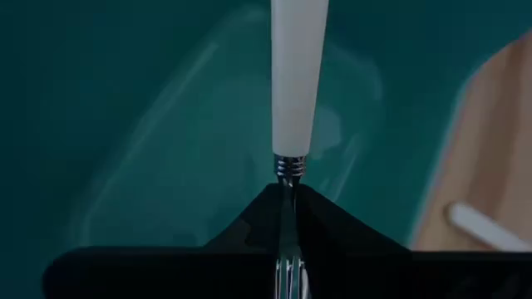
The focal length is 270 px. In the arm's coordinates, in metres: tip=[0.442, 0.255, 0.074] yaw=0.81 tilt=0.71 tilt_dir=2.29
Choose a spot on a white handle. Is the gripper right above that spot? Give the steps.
White handle: pixel (297, 75)
Spot straight below the gripper: (292, 199)
Offset right in the image ≈ -0.006 m
Offset up in the image ≈ 0.026 m
Image right, in the arm's axes = (cos(yaw), sin(yaw)) = (cos(0.81), sin(0.81)) = (0.689, 0.724)
Image up, in the arm's axes = (-sin(yaw), cos(yaw)) = (-0.724, 0.689)
Move = offset right × image right + offset up × image up = -0.006 × (0.689, 0.724) + 0.026 × (-0.724, 0.689) = (-0.023, 0.014) m
New position = tip + move = (0.442, 0.255) + (-0.023, 0.014) = (0.419, 0.269) m
Distance to move = √((-0.023)² + 0.014²) = 0.027 m
Lined up (within 0.02 m)? 0.027 ≥ 0.02, so no
